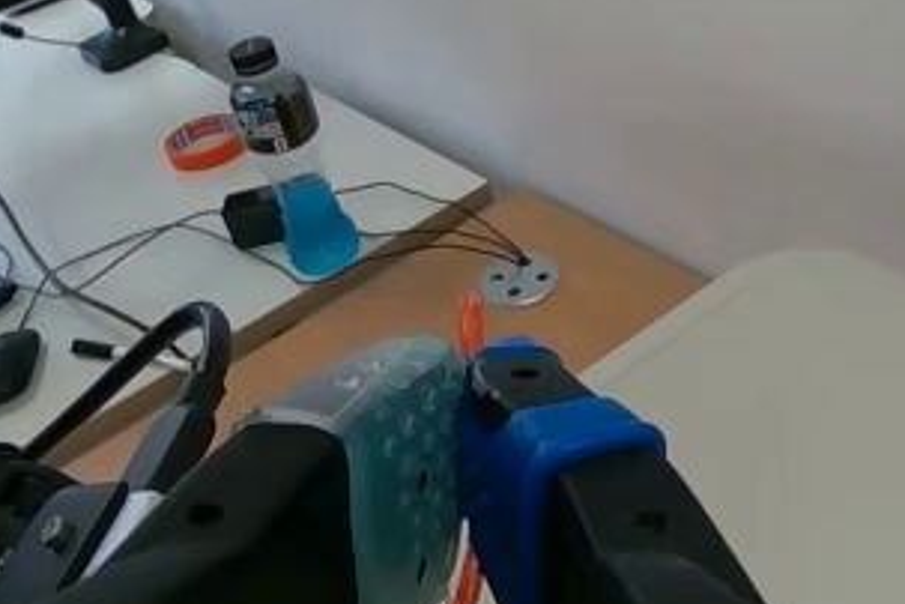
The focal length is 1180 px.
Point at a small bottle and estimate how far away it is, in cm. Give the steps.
Pixel: (276, 115)
Edge pixels: (251, 41), (329, 274)
Size in pixels = sqrt((329 - 251)**2 + (274 - 41)**2) = 246 px
Physical size ~ 22.7 cm
Distance from the camera = focal length * physical size / size in pixels = 1180 * 22.7 / 246 = 108.9 cm
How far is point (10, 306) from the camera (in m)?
1.147
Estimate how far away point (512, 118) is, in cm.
112.2
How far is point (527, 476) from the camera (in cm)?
10.4
